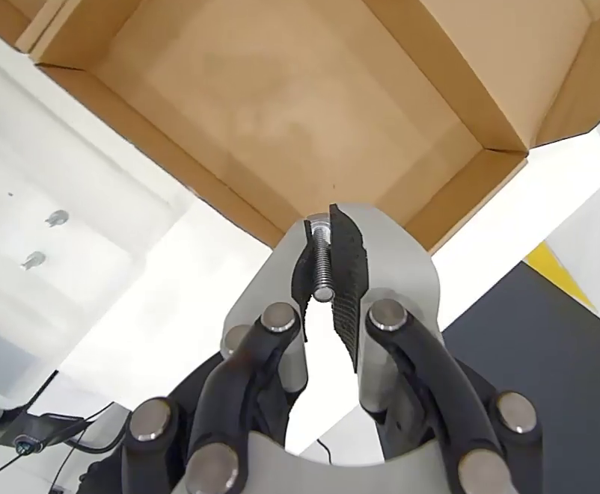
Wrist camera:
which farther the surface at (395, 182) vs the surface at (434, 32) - the surface at (395, 182)
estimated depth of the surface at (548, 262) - 119 cm
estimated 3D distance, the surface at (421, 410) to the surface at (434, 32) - 28 cm
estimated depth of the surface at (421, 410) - 7 cm
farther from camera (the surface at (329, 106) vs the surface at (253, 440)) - the surface at (329, 106)
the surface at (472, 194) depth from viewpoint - 30 cm
